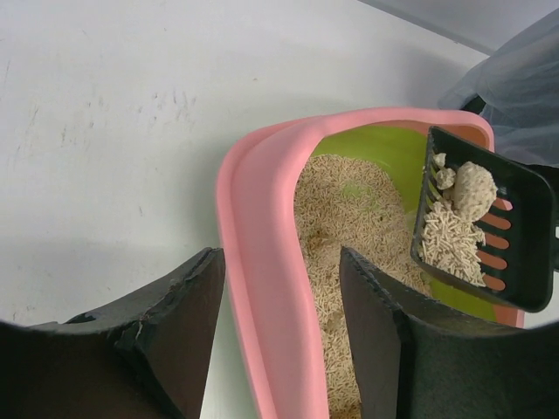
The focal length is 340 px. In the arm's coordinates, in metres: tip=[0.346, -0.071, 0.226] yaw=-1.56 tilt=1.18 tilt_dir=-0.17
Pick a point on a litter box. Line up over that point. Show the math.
Litter box: at (272, 303)
Where the gripper would land: (196, 282)
Offset right in the image ~ 0.034 m
Offset up in the image ~ -0.019 m
Image right, in the arm's axes = (cos(yaw), sin(yaw)) = (cos(-1.56), sin(-1.56)) = (0.011, -1.000)
Image up, in the arm's axes = (-sin(yaw), cos(yaw)) = (1.000, 0.011)
Move = offset right * image right + offset up * image up = 0.034 * (0.011, -1.000) + (-0.019) * (1.000, 0.011) = (-0.019, -0.034) m
Target = tip + move = (0.346, -0.071) + (-0.019, -0.034) = (0.327, -0.105) m
Length of the move = sqrt((-0.019)**2 + (-0.034)**2) = 0.039 m
Lined up already (within 0.02 m)? 0.039 >= 0.02, so no
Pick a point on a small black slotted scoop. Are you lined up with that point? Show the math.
Small black slotted scoop: at (519, 253)
Where the gripper would land: (196, 282)
Offset right in the image ~ 0.195 m
Offset up in the image ~ 0.017 m
Image right, in the arm's axes = (cos(yaw), sin(yaw)) = (cos(-1.56), sin(-1.56)) = (0.011, -1.000)
Image up, in the arm's axes = (-sin(yaw), cos(yaw)) = (1.000, 0.011)
Move = offset right * image right + offset up * image up = 0.195 * (0.011, -1.000) + 0.017 * (1.000, 0.011) = (0.019, -0.195) m
Target = tip + move = (0.346, -0.071) + (0.019, -0.195) = (0.365, -0.266) m
Length of the move = sqrt(0.019**2 + (-0.195)**2) = 0.196 m
Lined up (within 0.02 m)? 0.196 >= 0.02, so no
